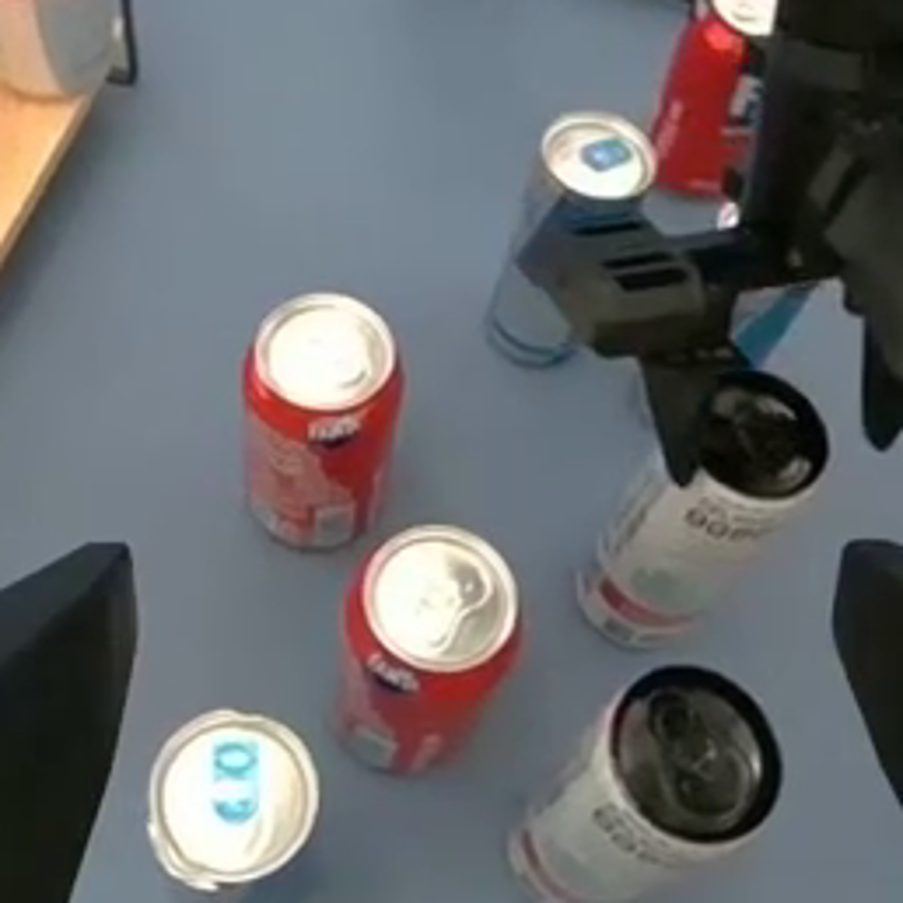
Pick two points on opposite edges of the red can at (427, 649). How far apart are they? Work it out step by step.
Actual size ≈ 6.1 cm
Endpoints: (346, 646), (517, 653)
Size in the image = √((517 - 346)² + (653 - 646)²) = 171 px
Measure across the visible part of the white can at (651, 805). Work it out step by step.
Actual size ≈ 5.3 cm
Endpoints: (578, 749), (723, 859)
Size in the image = √((723 - 578)² + (859 - 749)²) = 182 px
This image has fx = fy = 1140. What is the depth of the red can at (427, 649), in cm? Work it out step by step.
Distance from the camera = focal length · actual size / size in the image = 1140 · 6.1 / 171 = 40.7 cm
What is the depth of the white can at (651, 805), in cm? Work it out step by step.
Distance from the camera = focal length · actual size / size in the image = 1140 · 5.3 / 182 = 33.2 cm
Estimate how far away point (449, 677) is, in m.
0.387
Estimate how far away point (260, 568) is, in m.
0.529
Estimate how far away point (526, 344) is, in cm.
59.3
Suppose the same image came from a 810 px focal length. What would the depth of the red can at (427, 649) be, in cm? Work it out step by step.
Distance from the camera = focal length · actual size / size in the image = 810 · 6.1 / 171 = 28.9 cm
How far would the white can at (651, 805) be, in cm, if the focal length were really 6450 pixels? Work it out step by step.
Distance from the camera = focal length · actual size / size in the image = 6450 · 5.3 / 182 = 187.8 cm
